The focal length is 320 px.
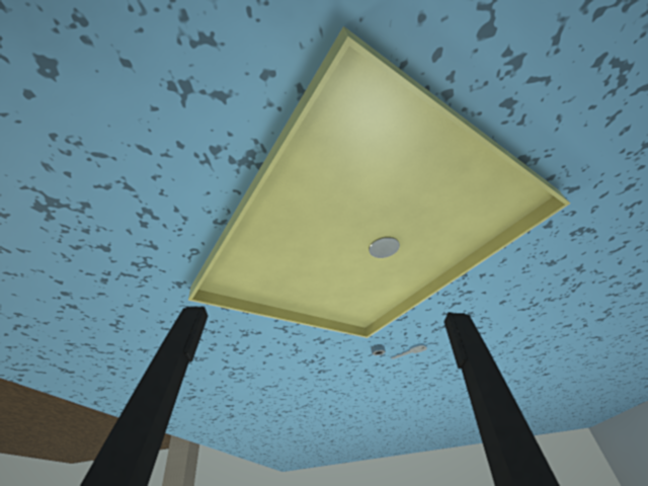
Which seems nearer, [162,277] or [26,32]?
[26,32]

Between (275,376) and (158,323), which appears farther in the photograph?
(275,376)

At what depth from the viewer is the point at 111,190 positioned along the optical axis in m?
0.204

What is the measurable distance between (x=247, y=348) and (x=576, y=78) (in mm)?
389

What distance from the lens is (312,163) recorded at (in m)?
0.199

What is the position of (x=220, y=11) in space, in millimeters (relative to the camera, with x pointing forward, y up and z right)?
(140, 100, -45)

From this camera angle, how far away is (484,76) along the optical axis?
0.564ft

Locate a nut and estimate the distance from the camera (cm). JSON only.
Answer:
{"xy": [378, 349], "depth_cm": 41.9}

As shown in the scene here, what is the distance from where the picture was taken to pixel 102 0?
13.3 centimetres

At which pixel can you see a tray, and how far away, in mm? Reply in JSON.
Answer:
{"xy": [366, 194], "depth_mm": 223}

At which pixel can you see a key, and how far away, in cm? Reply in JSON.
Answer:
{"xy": [411, 349], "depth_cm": 44.0}

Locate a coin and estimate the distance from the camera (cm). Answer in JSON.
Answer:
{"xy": [384, 247], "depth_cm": 26.5}

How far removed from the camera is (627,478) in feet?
3.398

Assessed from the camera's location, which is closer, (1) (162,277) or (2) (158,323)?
(1) (162,277)

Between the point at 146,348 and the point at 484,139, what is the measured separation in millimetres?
394

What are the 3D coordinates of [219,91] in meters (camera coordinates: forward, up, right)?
(0.165, 0.077, -0.054)

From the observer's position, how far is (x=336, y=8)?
0.469ft

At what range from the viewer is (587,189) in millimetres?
244

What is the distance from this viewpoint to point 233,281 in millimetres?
284

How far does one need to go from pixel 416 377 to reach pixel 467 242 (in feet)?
1.159

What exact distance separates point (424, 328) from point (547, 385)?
0.466 meters
